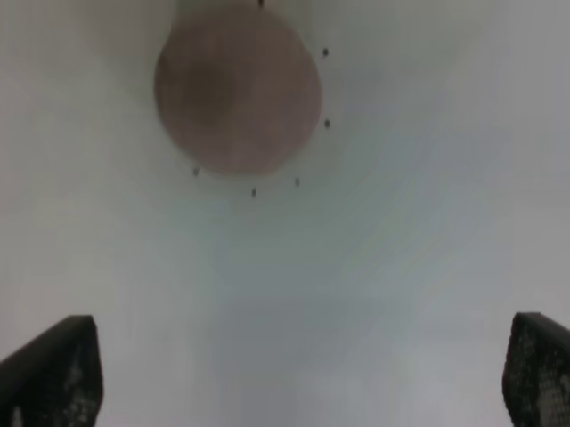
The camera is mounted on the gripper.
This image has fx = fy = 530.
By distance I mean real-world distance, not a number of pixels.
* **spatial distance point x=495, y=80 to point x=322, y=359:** 14 centimeters
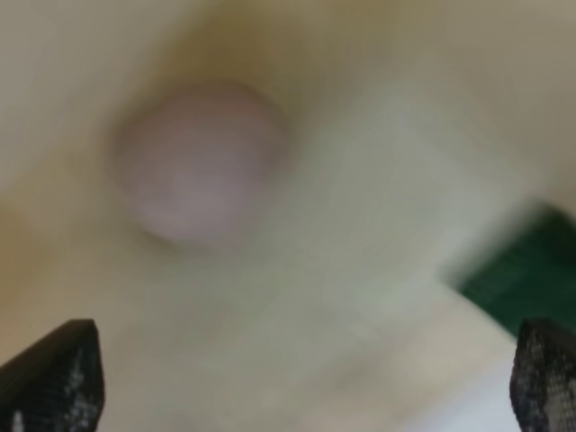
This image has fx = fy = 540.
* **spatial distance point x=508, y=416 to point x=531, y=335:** 11 centimeters
